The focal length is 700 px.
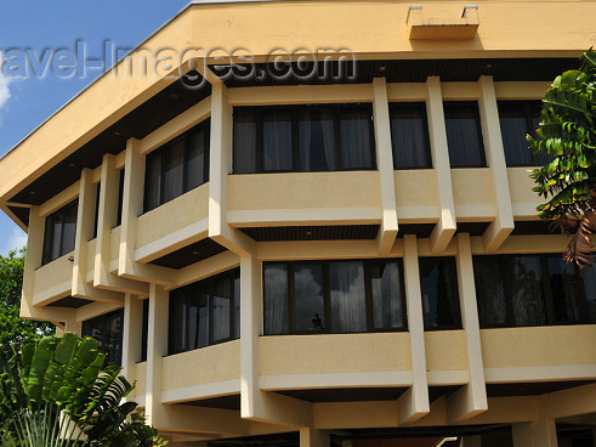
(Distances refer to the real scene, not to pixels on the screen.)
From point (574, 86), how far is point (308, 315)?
7465mm

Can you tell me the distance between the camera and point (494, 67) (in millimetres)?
15668

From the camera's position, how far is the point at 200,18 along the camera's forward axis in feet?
51.1

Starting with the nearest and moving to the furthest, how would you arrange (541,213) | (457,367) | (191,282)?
(541,213)
(457,367)
(191,282)

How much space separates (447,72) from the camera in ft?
51.8

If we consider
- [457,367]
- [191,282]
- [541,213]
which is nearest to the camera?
[541,213]

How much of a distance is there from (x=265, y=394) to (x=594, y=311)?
7.64m

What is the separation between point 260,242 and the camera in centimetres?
1616

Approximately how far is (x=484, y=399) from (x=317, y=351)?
3.65 meters

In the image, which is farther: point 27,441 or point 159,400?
point 159,400

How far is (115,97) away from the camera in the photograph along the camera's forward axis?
667 inches

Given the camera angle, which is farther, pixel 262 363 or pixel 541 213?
pixel 262 363

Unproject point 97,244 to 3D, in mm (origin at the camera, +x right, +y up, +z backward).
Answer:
(-5140, -546, -18113)

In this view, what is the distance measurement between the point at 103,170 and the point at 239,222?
594 cm

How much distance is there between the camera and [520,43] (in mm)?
15014

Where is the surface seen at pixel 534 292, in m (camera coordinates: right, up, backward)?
(5.44, -1.58, -15.99)

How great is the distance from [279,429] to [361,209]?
20.8 ft

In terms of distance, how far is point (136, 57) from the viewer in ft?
55.6

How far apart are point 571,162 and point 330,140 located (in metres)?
5.90

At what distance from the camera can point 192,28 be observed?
50.7 ft

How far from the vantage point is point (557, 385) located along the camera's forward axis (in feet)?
52.8

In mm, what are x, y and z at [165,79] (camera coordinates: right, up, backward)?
(-2905, 3161, -15490)
